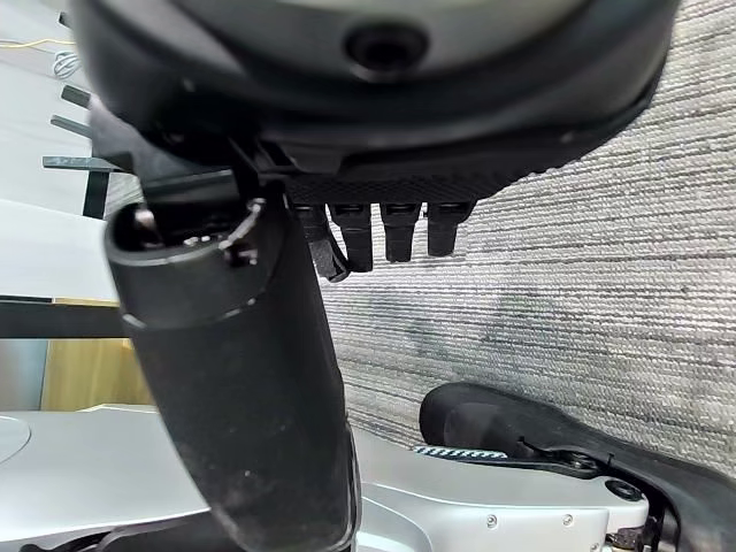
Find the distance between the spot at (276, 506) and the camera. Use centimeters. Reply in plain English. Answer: Measured from the camera, the spot at (276, 506) is 7.0 cm away.
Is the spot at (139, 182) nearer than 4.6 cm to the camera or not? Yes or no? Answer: no
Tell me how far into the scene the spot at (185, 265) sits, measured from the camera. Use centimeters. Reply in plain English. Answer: In this image, the depth of the spot at (185, 265) is roughly 4.8 cm.
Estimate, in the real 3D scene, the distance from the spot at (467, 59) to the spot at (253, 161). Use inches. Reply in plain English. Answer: The distance separating the spot at (467, 59) and the spot at (253, 161) is roughly 1.4 in.
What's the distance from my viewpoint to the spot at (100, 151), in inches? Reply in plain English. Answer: The range from the camera to the spot at (100, 151) is 2.2 in.
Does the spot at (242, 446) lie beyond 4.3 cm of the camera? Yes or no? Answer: yes
